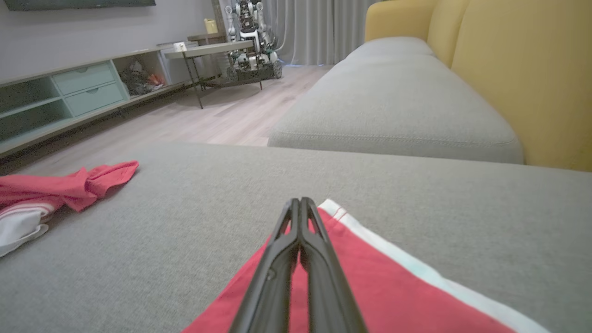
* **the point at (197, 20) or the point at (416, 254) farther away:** point at (197, 20)
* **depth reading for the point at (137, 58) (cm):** 215.0
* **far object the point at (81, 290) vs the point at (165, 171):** point at (165, 171)
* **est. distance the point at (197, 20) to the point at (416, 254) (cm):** 336.5
